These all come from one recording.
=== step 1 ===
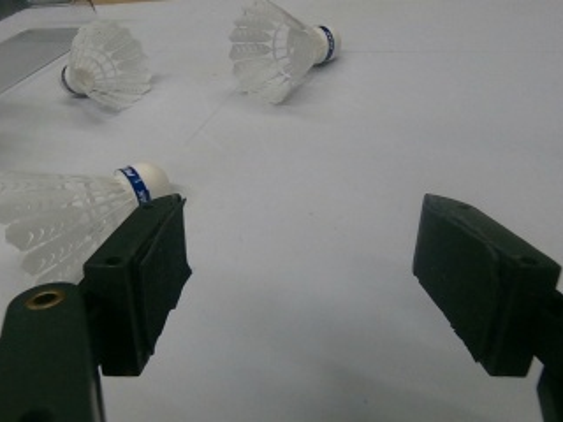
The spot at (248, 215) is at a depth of 0.186 m.
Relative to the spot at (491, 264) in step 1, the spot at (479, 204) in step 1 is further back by 0.096 m.
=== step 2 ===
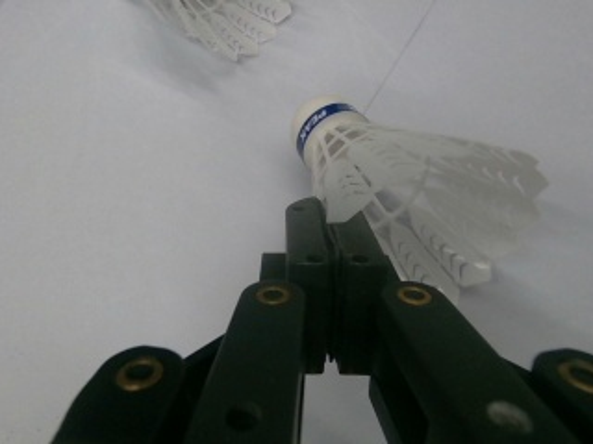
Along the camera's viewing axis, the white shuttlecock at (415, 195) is 0.112 m out.
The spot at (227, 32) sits 0.189 m from the camera.
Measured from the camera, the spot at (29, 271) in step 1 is 0.141 m away.
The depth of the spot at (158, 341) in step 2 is 0.145 m.
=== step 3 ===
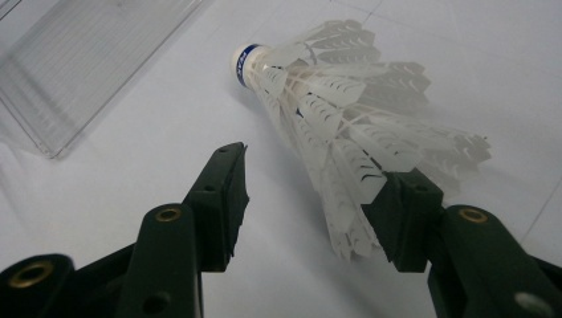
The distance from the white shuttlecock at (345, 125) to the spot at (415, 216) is 0.038 m.
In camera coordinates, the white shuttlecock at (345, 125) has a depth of 0.096 m.
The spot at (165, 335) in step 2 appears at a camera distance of 0.145 m.
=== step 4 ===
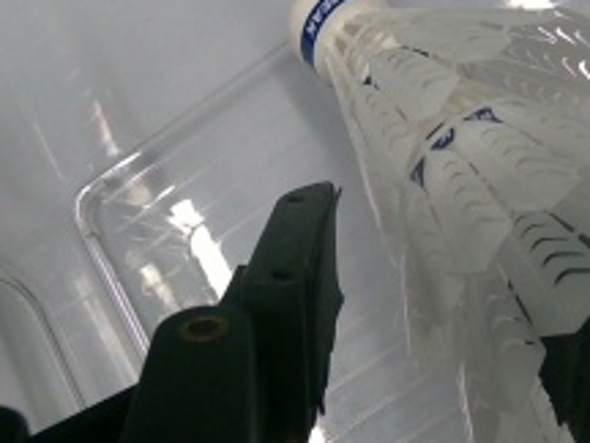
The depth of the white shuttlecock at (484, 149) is 0.101 m.
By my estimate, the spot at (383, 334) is 0.155 m from the camera.
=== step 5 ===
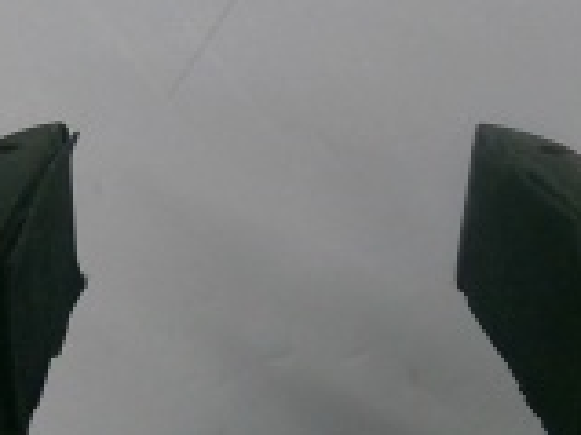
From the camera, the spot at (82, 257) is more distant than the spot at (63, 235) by 0.075 m.
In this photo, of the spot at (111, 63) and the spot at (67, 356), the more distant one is the spot at (111, 63).
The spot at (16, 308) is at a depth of 0.074 m.
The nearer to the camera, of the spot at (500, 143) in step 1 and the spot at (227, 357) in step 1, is the spot at (227, 357) in step 1.
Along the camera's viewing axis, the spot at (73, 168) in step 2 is 0.180 m out.
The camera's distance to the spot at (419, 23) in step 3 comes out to 0.164 m.
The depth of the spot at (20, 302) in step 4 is 0.195 m.
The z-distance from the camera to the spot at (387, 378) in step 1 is 0.123 m.
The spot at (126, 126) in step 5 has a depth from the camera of 0.181 m.
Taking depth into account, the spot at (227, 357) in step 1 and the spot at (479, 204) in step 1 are 0.124 m apart.
